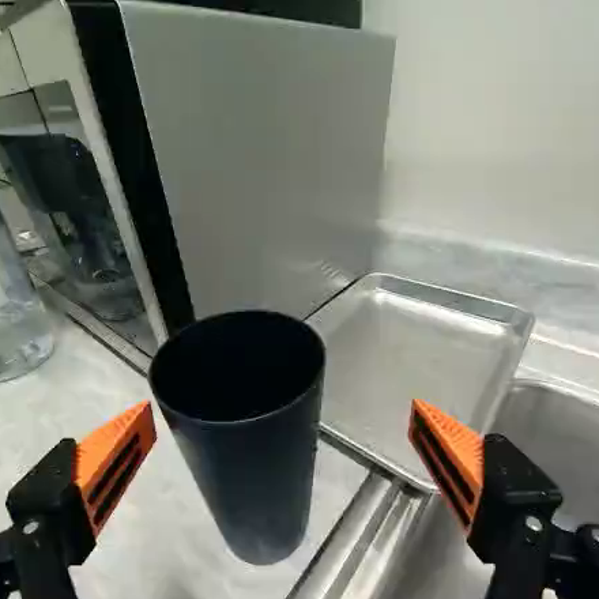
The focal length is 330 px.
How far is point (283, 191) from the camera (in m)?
0.315
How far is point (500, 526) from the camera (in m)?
0.110
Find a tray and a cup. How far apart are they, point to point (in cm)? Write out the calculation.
Tray: at (405, 339), depth ≈ 44.1 cm
Cup: at (237, 380), depth ≈ 22.5 cm
Offset in the image plane ≈ 20.0 cm
Depth offset = 44.1 − 22.5 = 21.6 cm
Straight-line distance = √(offset in the image plane² + depth offset²) = √(20.0² + 21.6²) = 29.4 cm
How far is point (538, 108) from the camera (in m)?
0.372
